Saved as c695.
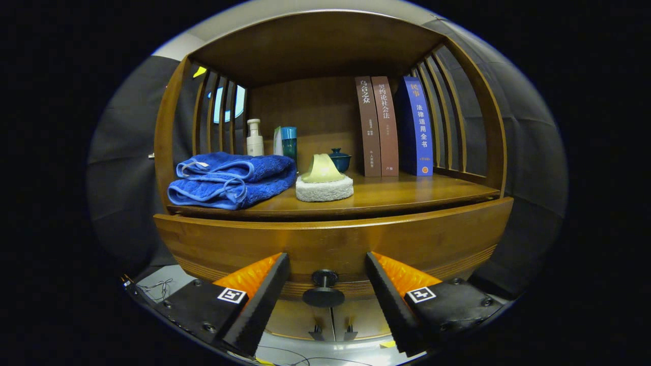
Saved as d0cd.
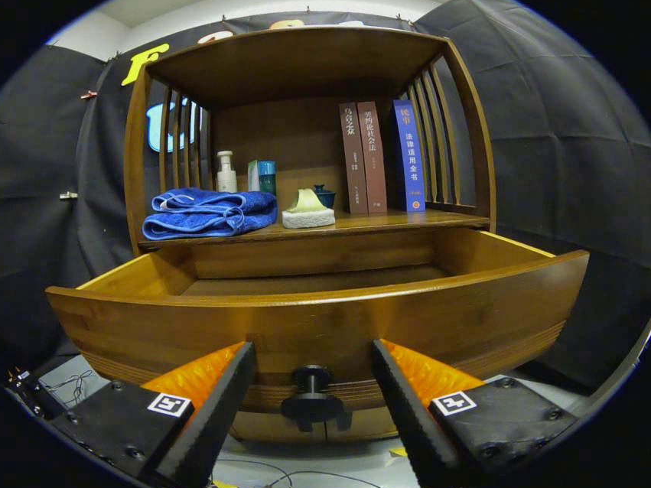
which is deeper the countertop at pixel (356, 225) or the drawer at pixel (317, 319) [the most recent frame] The countertop.
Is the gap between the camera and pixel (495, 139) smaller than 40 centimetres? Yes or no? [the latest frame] No.
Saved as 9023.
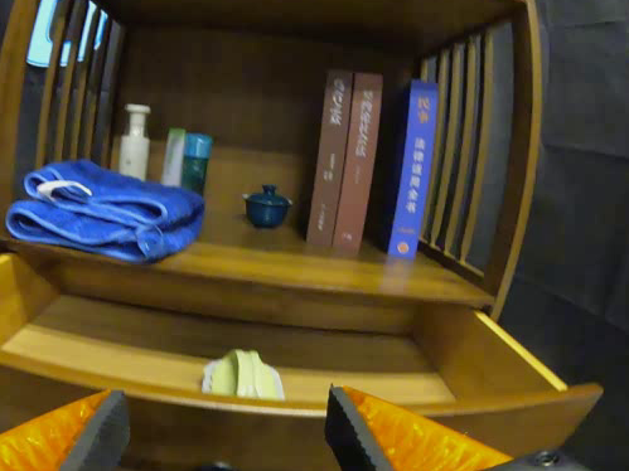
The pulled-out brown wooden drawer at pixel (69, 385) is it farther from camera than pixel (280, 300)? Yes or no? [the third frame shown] No.
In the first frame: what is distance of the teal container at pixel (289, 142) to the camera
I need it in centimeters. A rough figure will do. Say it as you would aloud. Thirty-six centimetres.
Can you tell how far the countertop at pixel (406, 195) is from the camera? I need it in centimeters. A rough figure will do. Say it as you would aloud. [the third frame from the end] Eighteen centimetres.
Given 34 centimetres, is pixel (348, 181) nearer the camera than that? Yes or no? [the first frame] Yes.
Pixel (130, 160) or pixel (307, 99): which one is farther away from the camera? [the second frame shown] Pixel (307, 99).
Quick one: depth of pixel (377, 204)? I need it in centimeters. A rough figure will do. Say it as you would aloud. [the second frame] Forty-seven centimetres.
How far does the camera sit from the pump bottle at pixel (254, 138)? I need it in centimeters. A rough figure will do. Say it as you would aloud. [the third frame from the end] Thirty-six centimetres.
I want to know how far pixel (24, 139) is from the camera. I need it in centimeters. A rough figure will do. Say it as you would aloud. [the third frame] Seventy-seven centimetres.
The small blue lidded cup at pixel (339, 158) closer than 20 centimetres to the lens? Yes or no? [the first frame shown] No.
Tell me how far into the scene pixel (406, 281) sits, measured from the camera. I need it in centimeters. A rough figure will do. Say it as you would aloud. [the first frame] Eight centimetres.
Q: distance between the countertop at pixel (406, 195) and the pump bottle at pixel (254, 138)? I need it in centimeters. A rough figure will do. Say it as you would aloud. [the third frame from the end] Thirty-six centimetres.
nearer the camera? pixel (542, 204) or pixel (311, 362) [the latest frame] Pixel (311, 362).
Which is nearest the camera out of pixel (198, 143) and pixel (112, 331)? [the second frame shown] Pixel (112, 331).
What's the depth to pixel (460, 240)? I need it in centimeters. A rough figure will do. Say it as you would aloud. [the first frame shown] Thirteen centimetres.
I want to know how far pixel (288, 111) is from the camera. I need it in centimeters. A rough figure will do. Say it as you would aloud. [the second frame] Fifty-seven centimetres.
